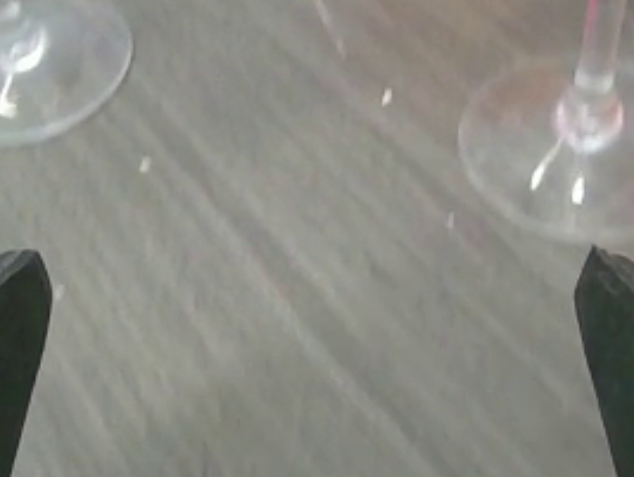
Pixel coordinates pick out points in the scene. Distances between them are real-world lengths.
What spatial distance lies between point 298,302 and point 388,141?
0.190 feet

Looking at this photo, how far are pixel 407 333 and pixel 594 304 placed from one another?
0.277 ft

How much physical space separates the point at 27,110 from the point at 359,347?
132 millimetres

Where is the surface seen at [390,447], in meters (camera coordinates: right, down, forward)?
(0.016, 0.045, 0.209)

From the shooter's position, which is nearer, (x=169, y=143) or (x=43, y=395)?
(x=43, y=395)

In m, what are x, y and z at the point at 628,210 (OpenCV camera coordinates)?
(0.080, -0.008, 0.240)

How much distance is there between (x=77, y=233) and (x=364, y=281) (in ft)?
0.262

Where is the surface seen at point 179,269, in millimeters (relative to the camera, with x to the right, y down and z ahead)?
(-36, 8, 243)

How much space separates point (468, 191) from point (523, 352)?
0.050 metres

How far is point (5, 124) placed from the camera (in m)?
0.280

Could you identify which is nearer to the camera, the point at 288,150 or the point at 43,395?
the point at 43,395

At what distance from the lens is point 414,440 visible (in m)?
0.209

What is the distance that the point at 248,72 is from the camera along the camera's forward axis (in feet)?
0.938

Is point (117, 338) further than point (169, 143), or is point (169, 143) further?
point (169, 143)

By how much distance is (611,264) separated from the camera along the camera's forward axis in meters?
0.137

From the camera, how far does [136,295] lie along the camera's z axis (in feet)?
0.787

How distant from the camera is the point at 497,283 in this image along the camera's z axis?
9.10 inches

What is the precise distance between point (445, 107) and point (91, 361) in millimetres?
120

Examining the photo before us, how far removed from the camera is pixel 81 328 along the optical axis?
0.773ft

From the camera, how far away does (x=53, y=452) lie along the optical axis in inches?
8.51

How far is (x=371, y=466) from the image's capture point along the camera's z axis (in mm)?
207
